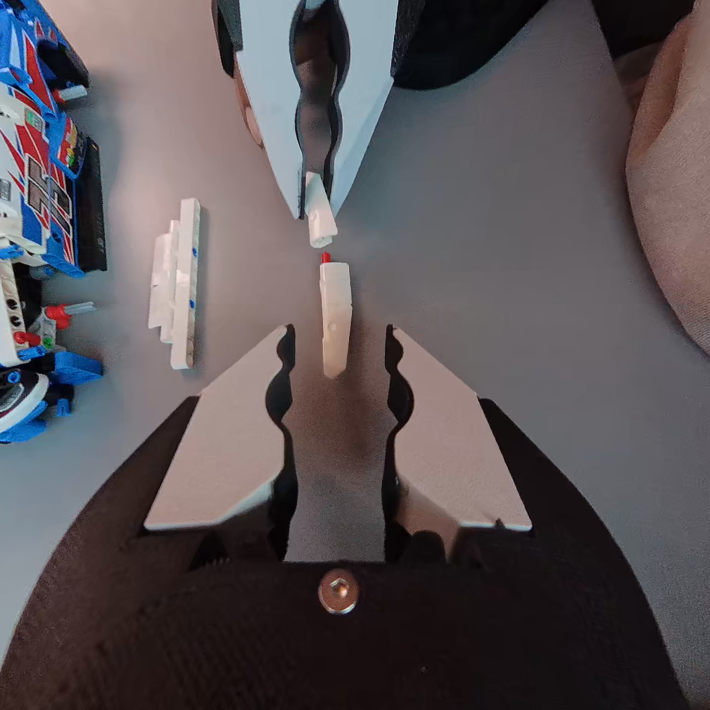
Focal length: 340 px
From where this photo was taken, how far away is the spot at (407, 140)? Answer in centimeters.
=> The camera is 20.6 cm from the spot at (407, 140).
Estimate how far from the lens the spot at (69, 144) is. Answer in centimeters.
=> Maybe 19.4 cm.
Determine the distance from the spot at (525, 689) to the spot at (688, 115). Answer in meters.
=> About 0.220 m, straight-line.
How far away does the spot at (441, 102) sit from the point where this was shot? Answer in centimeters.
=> 21.3 cm or so.
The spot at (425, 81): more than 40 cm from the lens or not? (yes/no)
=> No.
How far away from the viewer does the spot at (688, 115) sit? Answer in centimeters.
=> It's 15.4 cm away.
